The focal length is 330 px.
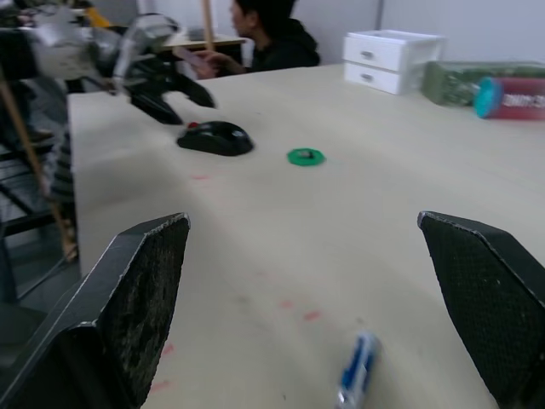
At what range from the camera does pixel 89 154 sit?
450mm

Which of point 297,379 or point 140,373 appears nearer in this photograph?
point 140,373

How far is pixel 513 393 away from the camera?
0.063m

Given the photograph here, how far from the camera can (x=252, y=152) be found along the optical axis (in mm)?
462

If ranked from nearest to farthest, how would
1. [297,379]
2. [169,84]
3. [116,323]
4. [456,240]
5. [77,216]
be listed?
1. [116,323]
2. [456,240]
3. [297,379]
4. [77,216]
5. [169,84]

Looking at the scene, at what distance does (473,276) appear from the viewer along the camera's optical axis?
0.247 feet

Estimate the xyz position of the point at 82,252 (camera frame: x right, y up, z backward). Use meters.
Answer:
(-0.161, -0.044, -0.280)

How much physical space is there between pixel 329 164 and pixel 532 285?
378 mm

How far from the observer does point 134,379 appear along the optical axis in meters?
0.064

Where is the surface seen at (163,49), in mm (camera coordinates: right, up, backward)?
(-142, 196, -433)

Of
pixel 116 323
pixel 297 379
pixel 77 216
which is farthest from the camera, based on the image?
pixel 77 216

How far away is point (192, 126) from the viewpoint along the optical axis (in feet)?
1.514

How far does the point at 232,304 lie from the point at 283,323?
40mm

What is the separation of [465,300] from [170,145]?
45.7cm

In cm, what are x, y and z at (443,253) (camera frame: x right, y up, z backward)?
(4.6, -1.4, -8.9)

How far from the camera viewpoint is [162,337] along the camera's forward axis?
0.079 metres

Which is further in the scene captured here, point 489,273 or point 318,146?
point 318,146

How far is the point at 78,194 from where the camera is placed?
36.4cm

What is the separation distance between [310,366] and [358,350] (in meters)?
0.031

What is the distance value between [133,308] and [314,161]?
14.92 inches

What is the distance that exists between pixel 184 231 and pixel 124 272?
0.128 feet

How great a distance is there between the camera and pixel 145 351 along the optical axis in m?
0.069

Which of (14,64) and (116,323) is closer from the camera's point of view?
(116,323)
